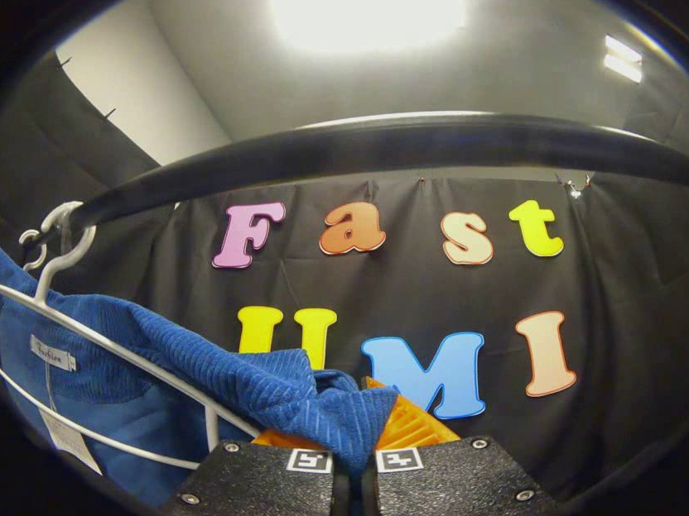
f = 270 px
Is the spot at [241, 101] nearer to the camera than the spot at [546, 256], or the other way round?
The spot at [546, 256]

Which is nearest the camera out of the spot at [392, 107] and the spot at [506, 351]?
The spot at [506, 351]

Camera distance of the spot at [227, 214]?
1.01 metres

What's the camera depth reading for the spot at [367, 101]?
1.70 metres

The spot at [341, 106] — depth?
1.77 metres

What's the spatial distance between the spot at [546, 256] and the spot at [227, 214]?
1.22 metres

